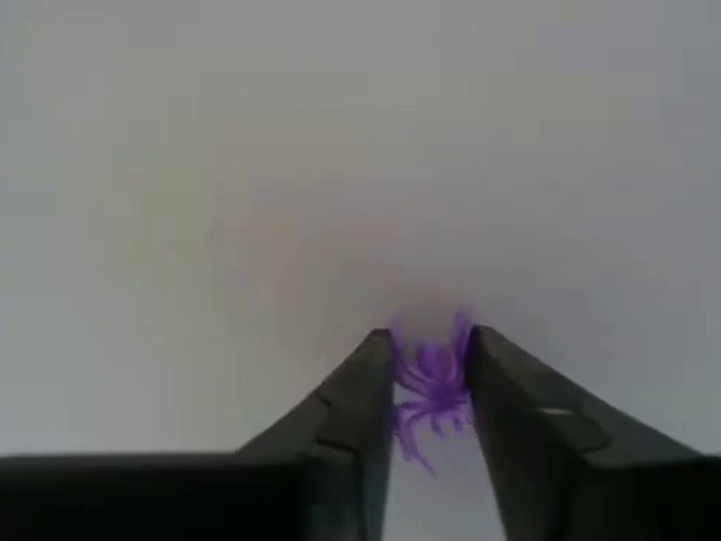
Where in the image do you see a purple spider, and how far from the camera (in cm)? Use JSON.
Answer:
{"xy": [430, 386], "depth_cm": 9.7}

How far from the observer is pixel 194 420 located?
0.10 m

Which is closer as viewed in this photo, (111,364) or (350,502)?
(350,502)

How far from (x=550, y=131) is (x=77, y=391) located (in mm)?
109

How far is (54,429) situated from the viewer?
105mm

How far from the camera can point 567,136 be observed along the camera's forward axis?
0.09m

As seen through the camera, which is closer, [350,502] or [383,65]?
[350,502]

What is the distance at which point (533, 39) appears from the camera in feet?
0.29

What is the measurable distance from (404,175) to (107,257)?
0.205 feet

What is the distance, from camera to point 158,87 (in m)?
0.10

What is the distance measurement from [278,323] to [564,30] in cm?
7.9

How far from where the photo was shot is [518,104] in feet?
0.30

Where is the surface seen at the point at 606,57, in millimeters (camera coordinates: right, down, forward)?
(46, -40, 88)

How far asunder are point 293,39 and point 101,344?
0.238 feet

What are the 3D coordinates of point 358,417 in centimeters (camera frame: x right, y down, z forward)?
(0.0, 1.9, 6.4)

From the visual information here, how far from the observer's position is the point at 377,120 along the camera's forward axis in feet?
0.31

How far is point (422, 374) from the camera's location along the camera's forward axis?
0.310 ft
